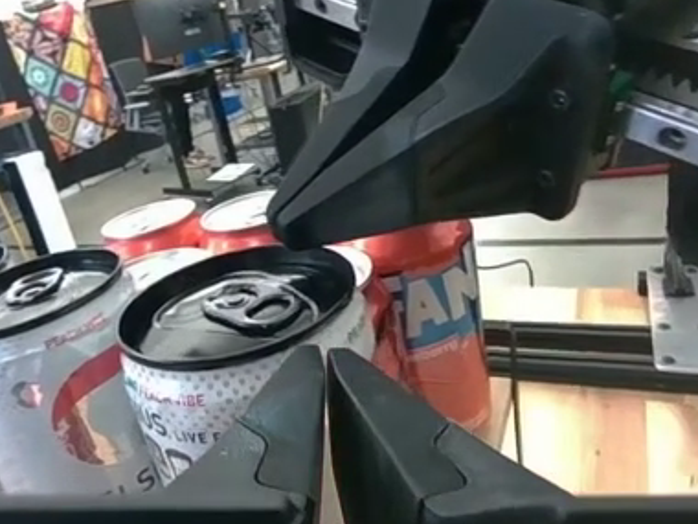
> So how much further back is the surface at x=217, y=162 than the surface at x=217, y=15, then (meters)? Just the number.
0.85
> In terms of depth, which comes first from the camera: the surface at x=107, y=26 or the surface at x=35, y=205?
surface at x=35, y=205
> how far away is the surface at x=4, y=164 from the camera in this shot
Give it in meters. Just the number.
2.18
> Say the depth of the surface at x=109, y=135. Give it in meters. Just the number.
5.30
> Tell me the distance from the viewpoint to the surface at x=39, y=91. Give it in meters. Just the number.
4.94
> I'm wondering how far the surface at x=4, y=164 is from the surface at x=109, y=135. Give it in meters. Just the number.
3.33
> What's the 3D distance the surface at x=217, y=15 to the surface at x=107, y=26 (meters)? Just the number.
1.62
